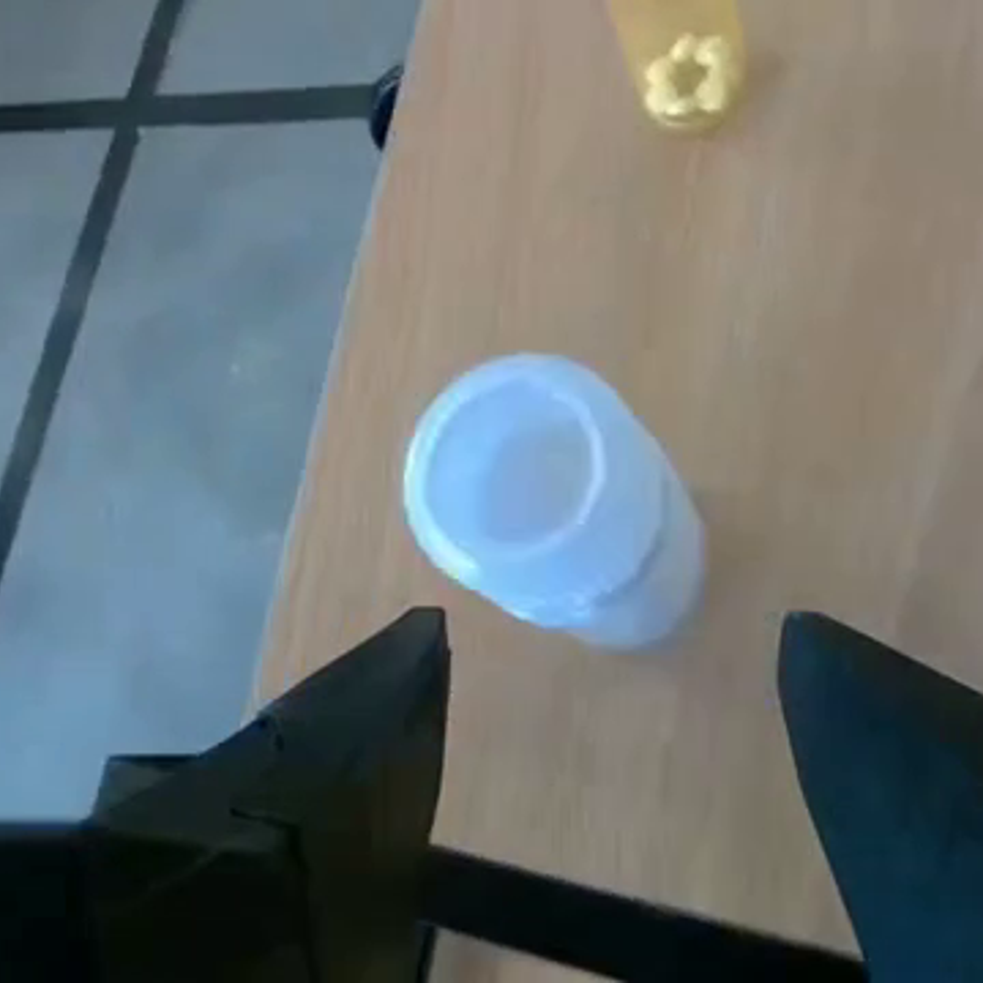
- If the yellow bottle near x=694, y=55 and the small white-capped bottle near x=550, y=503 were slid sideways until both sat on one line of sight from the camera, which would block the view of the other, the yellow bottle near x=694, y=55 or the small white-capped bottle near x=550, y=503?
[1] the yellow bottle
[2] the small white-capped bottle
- 2
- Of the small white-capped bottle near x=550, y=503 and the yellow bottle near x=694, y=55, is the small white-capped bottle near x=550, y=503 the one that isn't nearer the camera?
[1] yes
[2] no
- 2
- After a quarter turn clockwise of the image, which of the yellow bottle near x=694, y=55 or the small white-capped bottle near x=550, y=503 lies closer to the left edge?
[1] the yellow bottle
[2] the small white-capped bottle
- 2
